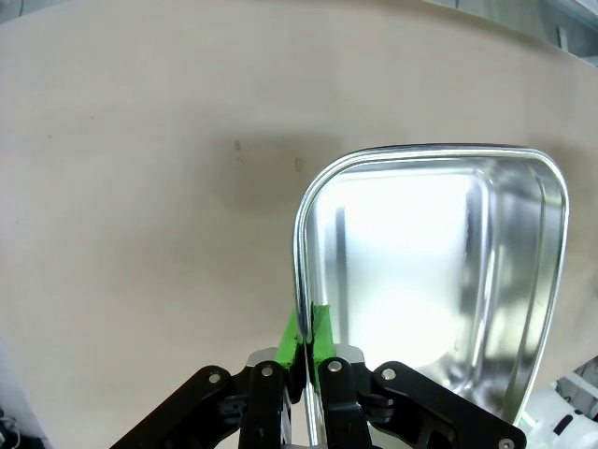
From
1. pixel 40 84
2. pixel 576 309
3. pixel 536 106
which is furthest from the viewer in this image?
pixel 576 309

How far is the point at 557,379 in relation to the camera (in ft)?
1.666

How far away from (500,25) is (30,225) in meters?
0.593

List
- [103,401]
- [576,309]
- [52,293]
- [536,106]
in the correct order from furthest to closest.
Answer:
[576,309]
[536,106]
[103,401]
[52,293]

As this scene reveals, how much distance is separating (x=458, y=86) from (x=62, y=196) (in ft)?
1.419

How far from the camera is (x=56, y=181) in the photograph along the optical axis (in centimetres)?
26.7

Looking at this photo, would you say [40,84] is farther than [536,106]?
No

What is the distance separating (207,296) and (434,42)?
14.28 inches

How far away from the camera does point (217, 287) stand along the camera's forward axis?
32.3 cm

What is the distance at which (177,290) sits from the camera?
0.315m

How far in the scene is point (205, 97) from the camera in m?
0.283

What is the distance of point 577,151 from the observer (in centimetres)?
39.2

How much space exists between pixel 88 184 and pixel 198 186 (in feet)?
0.360

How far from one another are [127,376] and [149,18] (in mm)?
373

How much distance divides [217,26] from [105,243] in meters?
0.231

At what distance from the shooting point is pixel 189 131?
0.287 metres

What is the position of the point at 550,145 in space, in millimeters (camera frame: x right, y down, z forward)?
(355, -119, 376)

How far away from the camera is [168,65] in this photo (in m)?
0.269

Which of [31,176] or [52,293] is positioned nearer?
[31,176]

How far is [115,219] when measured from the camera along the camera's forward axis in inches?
11.35

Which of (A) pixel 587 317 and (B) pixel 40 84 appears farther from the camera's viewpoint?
(A) pixel 587 317

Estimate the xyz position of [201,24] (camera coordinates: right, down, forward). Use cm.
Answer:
(-9.1, -19.0, 26.6)

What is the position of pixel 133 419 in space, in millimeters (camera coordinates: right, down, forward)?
(-203, 231, 333)
